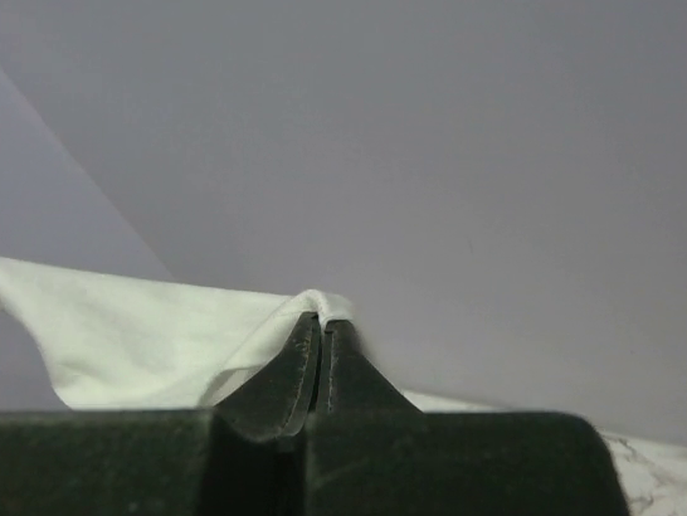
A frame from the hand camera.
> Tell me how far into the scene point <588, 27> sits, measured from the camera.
The camera is 35.8 cm from point <588, 27>.
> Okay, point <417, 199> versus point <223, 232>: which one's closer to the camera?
Looks like point <417, 199>.
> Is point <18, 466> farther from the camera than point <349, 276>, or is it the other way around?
My answer is point <349, 276>.
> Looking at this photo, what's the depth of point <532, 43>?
About 38.4 cm.
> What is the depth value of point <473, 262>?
58.1 cm, roughly.
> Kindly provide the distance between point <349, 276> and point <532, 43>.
The distance is about 41.8 cm.
